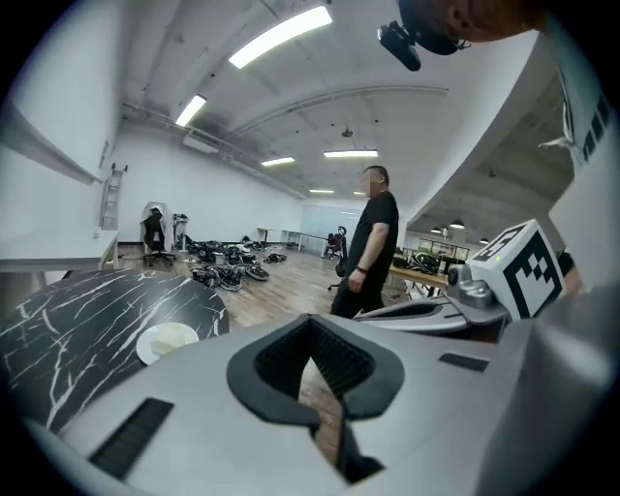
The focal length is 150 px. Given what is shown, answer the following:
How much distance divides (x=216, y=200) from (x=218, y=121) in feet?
7.61

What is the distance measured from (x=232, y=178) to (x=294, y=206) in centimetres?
317.9

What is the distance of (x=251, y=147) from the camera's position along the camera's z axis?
4274 mm

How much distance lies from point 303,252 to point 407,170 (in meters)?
4.92

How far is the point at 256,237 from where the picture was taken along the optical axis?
579.3 cm

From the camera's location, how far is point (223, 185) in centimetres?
421.0

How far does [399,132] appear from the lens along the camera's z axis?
8.441ft

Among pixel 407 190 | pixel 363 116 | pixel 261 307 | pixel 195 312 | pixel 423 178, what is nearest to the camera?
pixel 195 312

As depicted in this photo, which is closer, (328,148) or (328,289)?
(328,289)

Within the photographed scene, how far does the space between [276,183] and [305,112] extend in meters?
3.42

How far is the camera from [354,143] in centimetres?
353.2

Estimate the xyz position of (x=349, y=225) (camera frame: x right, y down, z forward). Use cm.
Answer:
(177.3, -85.0, 624.5)

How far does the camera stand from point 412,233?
658.5 centimetres

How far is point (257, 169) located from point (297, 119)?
2.45 metres

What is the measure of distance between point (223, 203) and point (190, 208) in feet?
3.61

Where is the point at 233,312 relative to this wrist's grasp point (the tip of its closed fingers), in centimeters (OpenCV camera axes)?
(-85.0, 71.3, 134.4)

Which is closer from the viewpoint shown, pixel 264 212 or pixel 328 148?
pixel 328 148

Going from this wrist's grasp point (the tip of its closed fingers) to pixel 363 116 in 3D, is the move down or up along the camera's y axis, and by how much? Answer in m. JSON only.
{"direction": "up", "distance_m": 2.823}

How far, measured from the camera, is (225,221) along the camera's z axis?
453.0 cm

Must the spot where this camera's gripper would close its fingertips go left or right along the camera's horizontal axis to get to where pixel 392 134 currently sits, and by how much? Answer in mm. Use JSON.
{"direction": "right", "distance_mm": 2002}

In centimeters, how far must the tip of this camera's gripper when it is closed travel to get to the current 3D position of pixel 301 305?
199.4

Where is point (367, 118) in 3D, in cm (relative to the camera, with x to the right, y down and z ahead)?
(128.9, -276.4, 248.1)

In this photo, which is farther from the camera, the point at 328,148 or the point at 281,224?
the point at 281,224

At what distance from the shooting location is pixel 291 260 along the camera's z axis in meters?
4.43

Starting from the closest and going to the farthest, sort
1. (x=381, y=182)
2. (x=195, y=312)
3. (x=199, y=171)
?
(x=195, y=312) < (x=381, y=182) < (x=199, y=171)

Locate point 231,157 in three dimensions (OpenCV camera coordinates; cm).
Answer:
(-238.3, -267.9, 378.5)

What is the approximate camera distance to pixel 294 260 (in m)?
4.49
